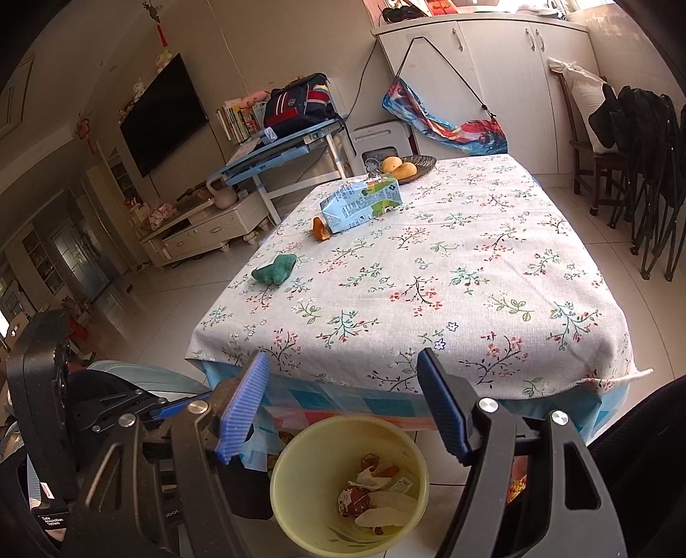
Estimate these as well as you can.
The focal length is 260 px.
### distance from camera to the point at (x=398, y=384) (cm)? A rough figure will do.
Around 22 centimeters

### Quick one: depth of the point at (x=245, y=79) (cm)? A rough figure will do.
Around 126 centimeters

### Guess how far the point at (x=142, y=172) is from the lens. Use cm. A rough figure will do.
Around 192 centimeters

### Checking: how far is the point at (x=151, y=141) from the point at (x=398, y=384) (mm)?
Around 2720 millimeters

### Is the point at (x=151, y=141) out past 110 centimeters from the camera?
Yes

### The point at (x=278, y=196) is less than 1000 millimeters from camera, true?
No

